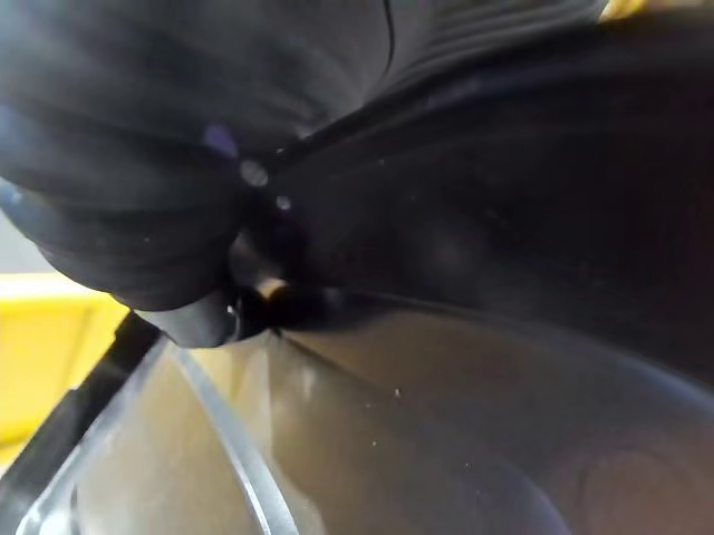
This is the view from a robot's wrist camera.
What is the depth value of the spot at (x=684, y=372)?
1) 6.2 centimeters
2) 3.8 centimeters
1) 6.2 centimeters
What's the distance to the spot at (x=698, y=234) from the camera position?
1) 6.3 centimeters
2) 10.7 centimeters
1) 6.3 centimeters
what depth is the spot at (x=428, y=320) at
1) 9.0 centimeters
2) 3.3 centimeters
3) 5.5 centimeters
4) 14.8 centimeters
1) 9.0 centimeters
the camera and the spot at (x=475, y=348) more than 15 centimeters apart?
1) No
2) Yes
1) No
